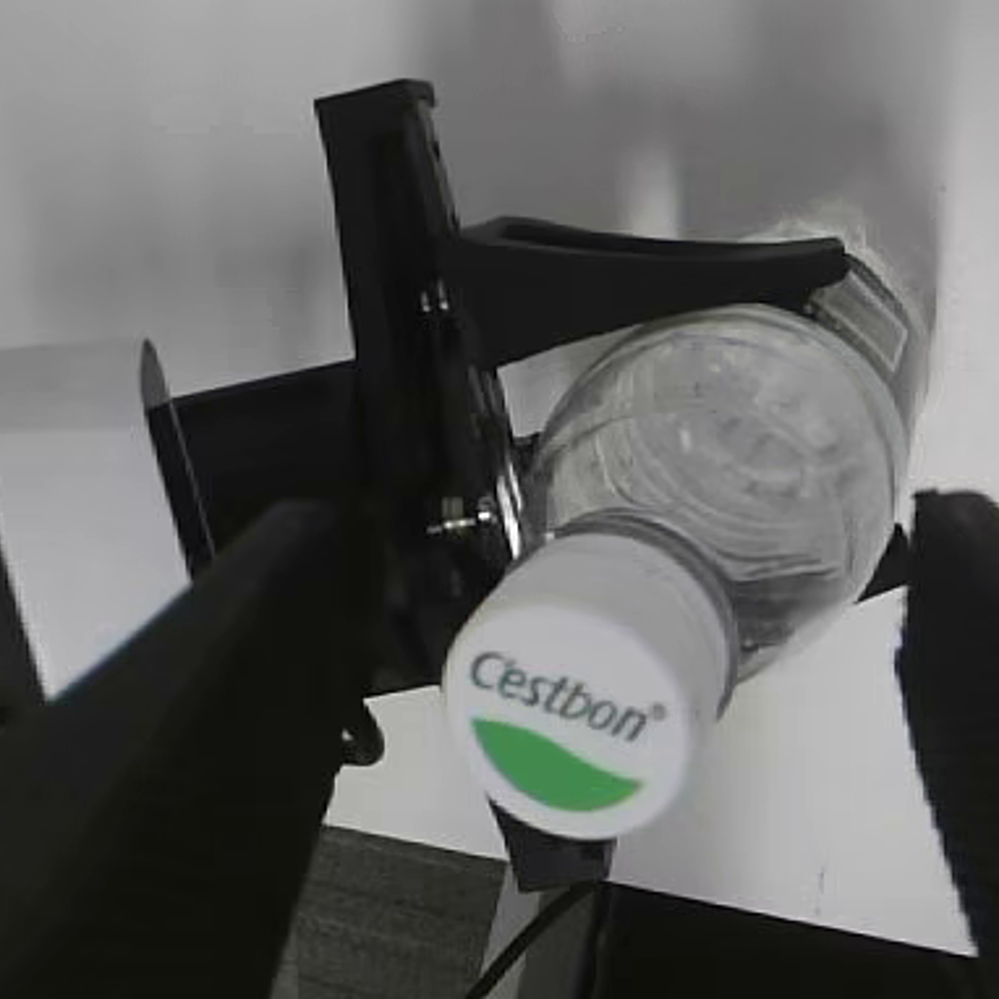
Please say distance from gripper finger tip until the white cap.
The distance separating the white cap from the fingertips is 3.6cm.
